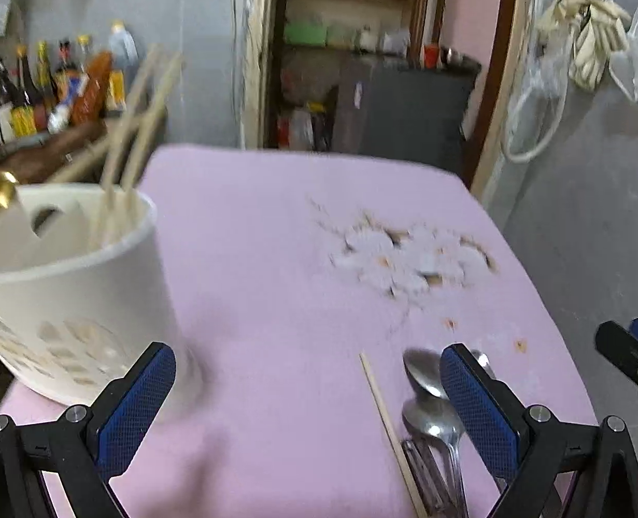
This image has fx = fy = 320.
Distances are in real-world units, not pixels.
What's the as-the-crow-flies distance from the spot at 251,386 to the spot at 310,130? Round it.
Looks like 1.63 m.
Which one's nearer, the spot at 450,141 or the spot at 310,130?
Closer: the spot at 450,141
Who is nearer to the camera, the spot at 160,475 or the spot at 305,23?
The spot at 160,475 is nearer the lens.
